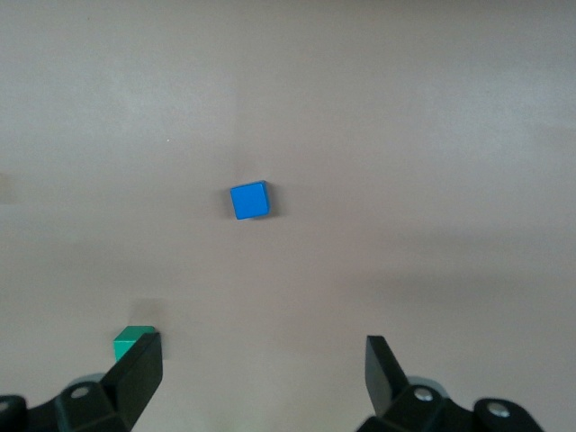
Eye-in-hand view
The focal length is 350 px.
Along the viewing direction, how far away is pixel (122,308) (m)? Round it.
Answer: 0.61
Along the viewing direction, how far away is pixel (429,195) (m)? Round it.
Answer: 0.56
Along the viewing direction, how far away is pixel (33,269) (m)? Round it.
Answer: 0.61
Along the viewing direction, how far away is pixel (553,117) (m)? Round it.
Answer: 0.53
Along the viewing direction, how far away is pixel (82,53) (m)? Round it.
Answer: 0.54
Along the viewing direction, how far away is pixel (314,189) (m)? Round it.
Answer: 0.56
